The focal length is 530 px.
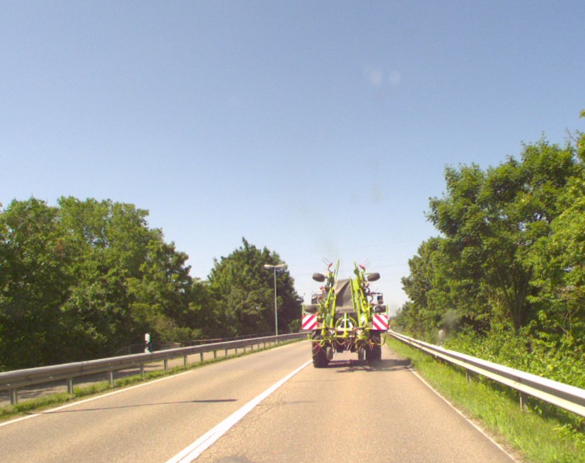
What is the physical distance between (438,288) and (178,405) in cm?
3199

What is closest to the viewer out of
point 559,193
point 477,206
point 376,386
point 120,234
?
point 376,386

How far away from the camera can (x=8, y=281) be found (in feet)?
63.1

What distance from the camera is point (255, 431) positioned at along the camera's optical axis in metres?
7.24

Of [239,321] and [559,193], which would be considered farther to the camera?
[239,321]

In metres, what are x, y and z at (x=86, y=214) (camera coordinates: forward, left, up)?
(60.92, 21.89, 1.44)

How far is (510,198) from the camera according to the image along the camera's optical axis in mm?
20665

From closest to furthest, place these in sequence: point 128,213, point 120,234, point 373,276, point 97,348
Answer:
point 373,276 → point 97,348 → point 120,234 → point 128,213

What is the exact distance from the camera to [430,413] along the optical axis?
809 centimetres

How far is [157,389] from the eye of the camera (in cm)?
1258

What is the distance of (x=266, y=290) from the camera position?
63336mm

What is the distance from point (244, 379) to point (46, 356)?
9803 millimetres

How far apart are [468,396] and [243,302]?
46.8 m

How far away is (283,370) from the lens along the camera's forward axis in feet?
56.4

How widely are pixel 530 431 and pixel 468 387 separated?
12.7 ft

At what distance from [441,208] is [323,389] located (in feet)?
36.6

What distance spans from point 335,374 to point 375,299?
8.35 ft

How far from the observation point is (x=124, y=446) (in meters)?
6.49

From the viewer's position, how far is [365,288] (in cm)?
1755

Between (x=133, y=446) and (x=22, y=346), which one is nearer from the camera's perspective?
(x=133, y=446)

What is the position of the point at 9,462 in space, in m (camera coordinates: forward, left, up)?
(5.88, 3.12, -2.53)

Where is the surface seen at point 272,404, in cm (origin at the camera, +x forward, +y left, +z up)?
(973, 36, -320)

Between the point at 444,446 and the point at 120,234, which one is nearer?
the point at 444,446
